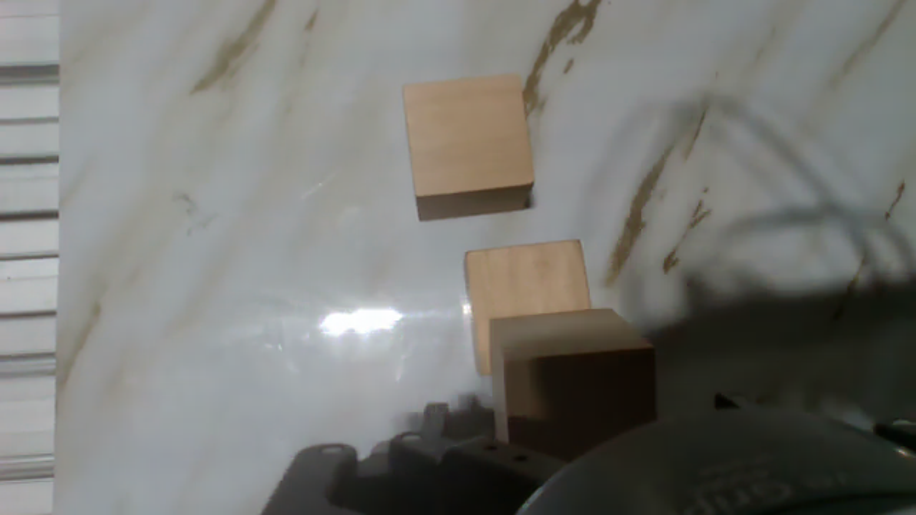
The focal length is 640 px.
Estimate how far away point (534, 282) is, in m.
0.259
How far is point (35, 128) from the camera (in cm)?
31.0
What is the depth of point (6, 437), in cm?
29.0
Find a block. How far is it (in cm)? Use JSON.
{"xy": [473, 165], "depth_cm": 26.6}
